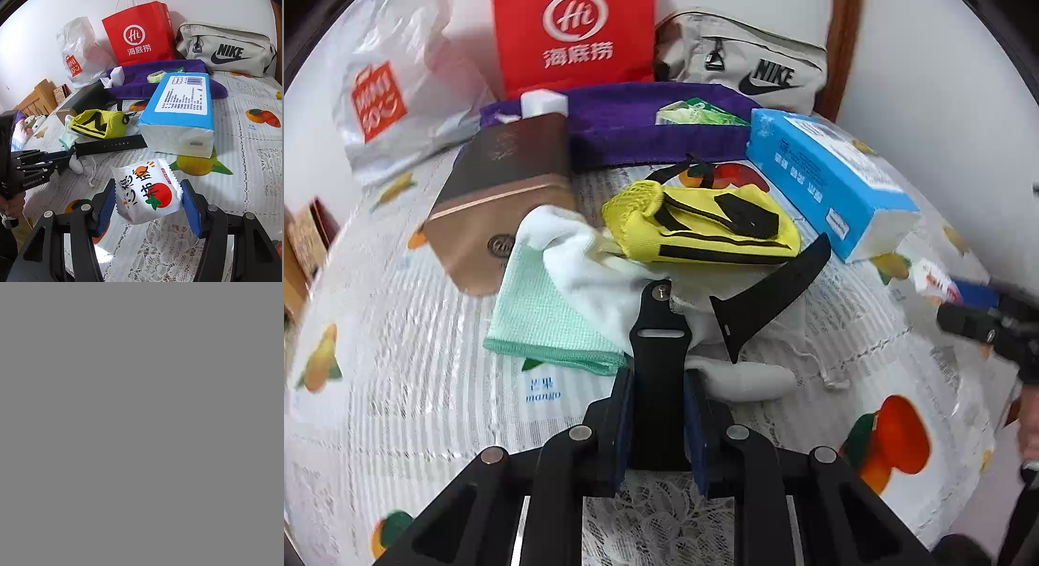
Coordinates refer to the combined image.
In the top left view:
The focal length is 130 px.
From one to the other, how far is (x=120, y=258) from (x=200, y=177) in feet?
0.432

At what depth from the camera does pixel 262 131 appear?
0.504 ft

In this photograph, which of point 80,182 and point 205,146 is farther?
point 80,182

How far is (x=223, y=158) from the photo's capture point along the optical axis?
15.2cm

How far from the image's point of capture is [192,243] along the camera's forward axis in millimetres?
95

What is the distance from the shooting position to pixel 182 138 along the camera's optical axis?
0.148m

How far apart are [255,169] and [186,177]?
98 mm

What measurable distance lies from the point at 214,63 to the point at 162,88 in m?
0.295

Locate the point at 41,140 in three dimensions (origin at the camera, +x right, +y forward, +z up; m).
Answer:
(-0.330, 0.350, 0.007)

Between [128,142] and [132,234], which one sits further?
[128,142]

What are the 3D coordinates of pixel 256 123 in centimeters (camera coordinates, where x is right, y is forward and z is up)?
(20.3, 16.9, 3.5)

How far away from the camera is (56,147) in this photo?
282 mm

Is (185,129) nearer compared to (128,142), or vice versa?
(185,129)

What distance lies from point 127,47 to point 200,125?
18.24 inches

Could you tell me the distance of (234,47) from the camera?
10.21 inches

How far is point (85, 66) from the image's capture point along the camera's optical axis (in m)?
0.450

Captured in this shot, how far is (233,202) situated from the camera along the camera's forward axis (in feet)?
0.357

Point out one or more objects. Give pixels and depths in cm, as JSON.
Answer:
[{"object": "white snack packet", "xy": [146, 191], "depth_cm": 10.7}]
